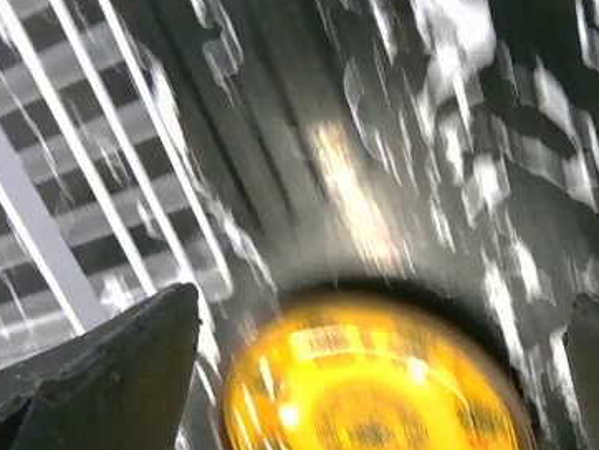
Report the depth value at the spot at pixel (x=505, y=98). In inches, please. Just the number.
9

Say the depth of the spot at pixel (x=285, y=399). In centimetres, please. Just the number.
31

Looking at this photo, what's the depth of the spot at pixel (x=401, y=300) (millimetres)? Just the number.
274

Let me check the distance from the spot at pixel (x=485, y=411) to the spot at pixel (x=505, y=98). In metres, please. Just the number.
0.13

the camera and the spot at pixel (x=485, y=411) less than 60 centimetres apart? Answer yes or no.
Yes.

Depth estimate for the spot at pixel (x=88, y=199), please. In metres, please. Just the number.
0.31

